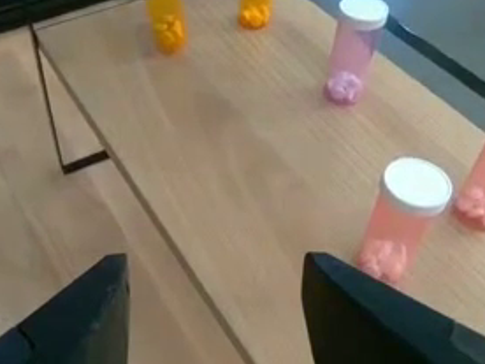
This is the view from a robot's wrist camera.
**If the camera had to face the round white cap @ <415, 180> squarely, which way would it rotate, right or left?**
Right

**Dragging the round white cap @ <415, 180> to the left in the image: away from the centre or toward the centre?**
Toward the centre

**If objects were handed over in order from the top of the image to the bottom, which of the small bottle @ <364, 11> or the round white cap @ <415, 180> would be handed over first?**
The small bottle

